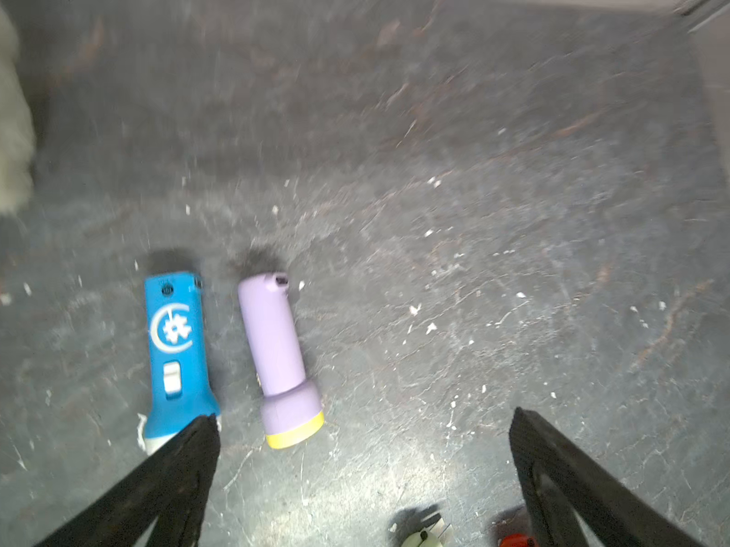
Quick one: the spot at pixel x=727, y=378 or the spot at pixel x=228, y=450, which is farther out from the camera?
Answer:
spot at pixel x=727, y=378
What's the extra depth of the spot at pixel x=389, y=429 beyond the spot at pixel x=142, y=499? [millimetres]
Answer:
222
Find the distance between the spot at pixel x=63, y=312 and the camera. [millimetres]
Answer:
237
At what distance from the camera does the spot at pixel x=62, y=234 appear? [millimetres]
Answer:
241
Measure the spot at pixel x=228, y=450 to the spot at pixel x=63, y=312, straight line. [millimetres]
Answer:
162
